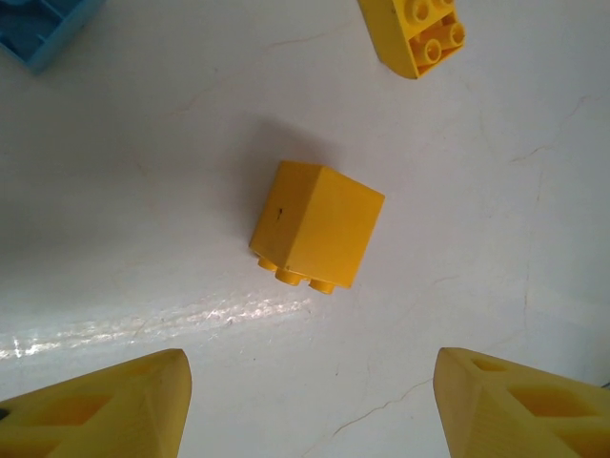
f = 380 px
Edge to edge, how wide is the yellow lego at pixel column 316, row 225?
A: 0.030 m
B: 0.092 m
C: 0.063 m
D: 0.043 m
D

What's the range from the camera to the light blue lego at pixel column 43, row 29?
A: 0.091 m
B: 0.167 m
A

